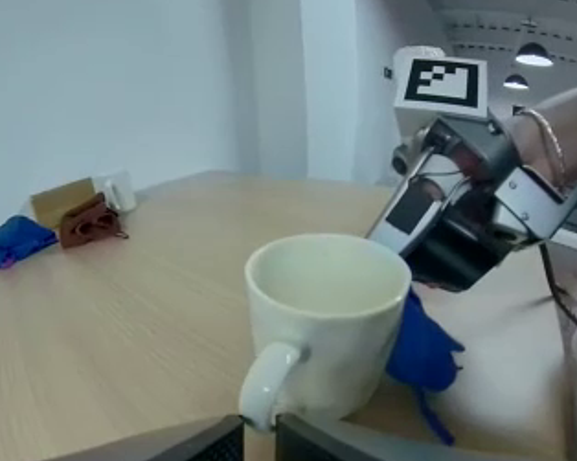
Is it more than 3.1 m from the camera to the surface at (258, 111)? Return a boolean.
False
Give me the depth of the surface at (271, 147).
1.302 m
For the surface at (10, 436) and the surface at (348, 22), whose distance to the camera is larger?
The surface at (348, 22)
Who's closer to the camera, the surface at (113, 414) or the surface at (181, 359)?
The surface at (113, 414)
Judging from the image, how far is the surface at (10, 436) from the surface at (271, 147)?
1.316 m
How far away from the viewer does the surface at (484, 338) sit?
0.221 m
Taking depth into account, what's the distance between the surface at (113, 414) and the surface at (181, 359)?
0.068 m
